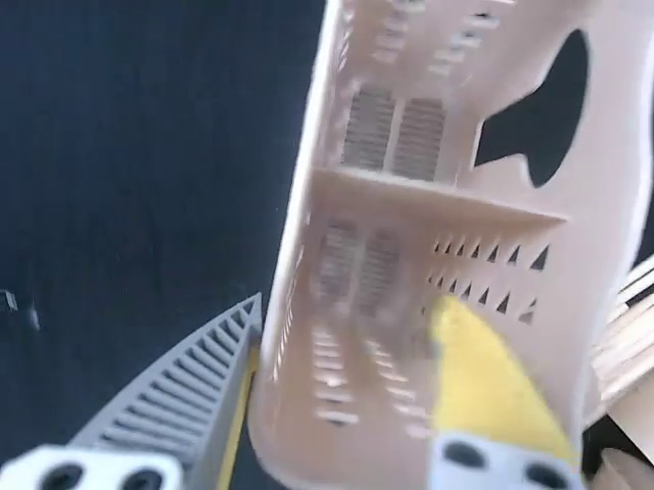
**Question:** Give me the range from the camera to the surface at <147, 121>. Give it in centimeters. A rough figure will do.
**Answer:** 26 cm

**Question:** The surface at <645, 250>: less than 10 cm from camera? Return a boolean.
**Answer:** false

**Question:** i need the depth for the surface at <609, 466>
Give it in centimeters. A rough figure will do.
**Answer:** 25 cm

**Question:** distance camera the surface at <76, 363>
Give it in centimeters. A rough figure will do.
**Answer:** 27 cm

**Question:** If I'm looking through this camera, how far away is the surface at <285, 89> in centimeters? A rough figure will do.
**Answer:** 26 cm

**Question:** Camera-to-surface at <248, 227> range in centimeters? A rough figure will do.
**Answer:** 26 cm

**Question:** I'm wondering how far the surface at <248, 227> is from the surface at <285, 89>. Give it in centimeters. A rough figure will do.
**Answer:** 8 cm

